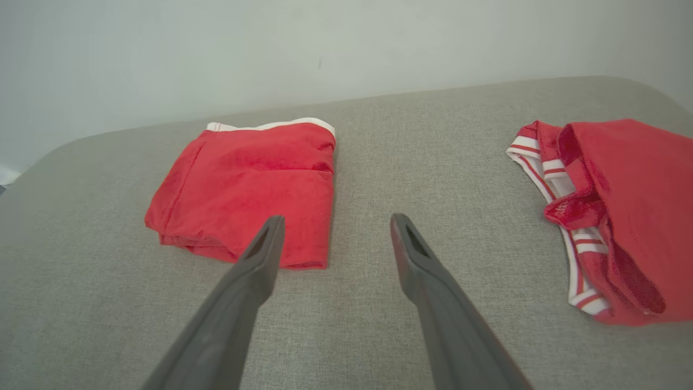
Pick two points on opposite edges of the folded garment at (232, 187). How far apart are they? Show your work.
True size ≈ 16.1 cm
Opposite edges: (163, 181), (333, 196)
Size in the image = √((333 − 163)² + (196 − 181)²) = 171 px
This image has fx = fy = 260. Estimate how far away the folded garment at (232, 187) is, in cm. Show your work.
Depth = focal length × true size ÷ size in the image = 260 × 16.1 ÷ 171 = 24.5 cm
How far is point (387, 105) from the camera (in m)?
0.364
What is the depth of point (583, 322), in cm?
17.1
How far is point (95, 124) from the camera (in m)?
0.647
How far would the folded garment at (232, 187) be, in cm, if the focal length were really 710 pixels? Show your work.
Depth = focal length × true size ÷ size in the image = 710 × 16.1 ÷ 171 = 66.8 cm
